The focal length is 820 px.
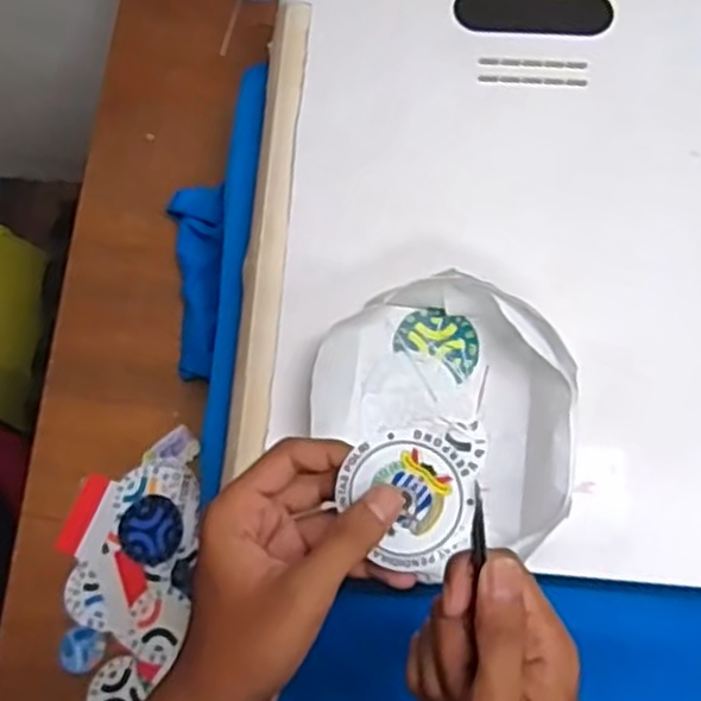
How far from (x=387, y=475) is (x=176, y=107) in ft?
1.80

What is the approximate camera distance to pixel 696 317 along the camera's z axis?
57.0 cm

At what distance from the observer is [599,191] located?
59.4 centimetres

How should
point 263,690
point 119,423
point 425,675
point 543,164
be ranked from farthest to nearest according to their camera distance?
point 119,423
point 543,164
point 425,675
point 263,690

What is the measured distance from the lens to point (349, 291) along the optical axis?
57.6 cm

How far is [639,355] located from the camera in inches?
22.19

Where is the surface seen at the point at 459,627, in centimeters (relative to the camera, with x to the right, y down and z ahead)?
(5.0, 12.9, 39.1)

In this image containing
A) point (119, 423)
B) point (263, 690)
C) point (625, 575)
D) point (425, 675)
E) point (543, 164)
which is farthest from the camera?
point (119, 423)

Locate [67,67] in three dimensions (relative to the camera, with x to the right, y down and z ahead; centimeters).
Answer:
(-64.9, -64.9, 182.3)

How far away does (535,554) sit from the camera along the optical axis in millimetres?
528

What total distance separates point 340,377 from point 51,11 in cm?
152.9

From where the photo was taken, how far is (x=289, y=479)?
1.324 ft

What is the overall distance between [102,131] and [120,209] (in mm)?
85

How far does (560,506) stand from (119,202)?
0.50 m

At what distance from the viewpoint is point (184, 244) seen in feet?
2.44

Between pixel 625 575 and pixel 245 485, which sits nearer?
pixel 245 485

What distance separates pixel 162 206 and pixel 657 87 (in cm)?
45.5

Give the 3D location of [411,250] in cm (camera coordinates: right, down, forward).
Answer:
(4.4, -7.2, 58.3)

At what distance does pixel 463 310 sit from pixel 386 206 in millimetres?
97

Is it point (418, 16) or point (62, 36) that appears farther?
point (62, 36)

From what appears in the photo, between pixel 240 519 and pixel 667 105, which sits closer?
pixel 240 519

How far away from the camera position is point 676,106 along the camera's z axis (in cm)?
60.8

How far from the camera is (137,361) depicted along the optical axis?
0.74 m
